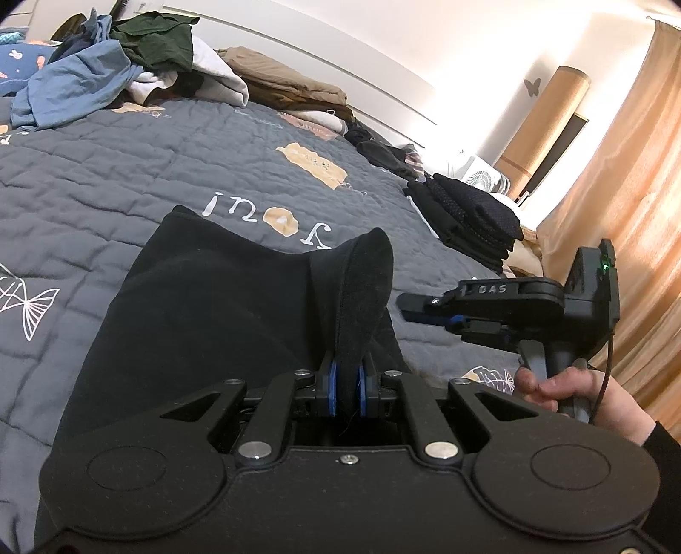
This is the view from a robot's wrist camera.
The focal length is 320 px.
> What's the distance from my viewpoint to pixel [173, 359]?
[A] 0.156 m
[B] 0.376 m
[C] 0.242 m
[A] 0.156 m
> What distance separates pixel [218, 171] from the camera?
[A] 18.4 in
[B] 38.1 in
[A] 18.4 in
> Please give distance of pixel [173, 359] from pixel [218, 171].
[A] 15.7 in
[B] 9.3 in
[A] 15.7 in
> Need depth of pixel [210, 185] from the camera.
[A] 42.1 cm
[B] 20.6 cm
[A] 42.1 cm
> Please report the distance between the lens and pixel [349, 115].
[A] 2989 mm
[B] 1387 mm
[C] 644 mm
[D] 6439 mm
[B] 1387 mm
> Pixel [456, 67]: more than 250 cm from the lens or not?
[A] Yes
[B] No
[B] No
